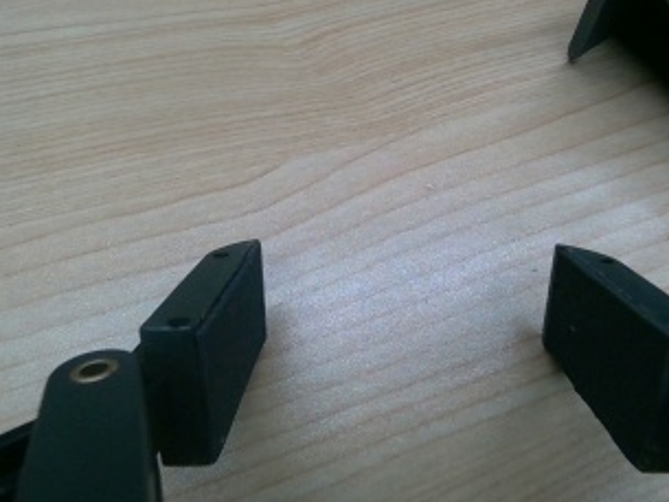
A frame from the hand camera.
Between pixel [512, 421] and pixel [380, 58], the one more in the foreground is pixel [512, 421].
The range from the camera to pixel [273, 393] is 104 mm.
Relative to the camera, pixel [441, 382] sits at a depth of 104 mm.
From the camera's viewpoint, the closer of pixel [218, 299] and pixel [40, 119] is pixel [218, 299].
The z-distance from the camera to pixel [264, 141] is 139 mm.
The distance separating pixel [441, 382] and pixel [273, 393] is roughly 37 mm.
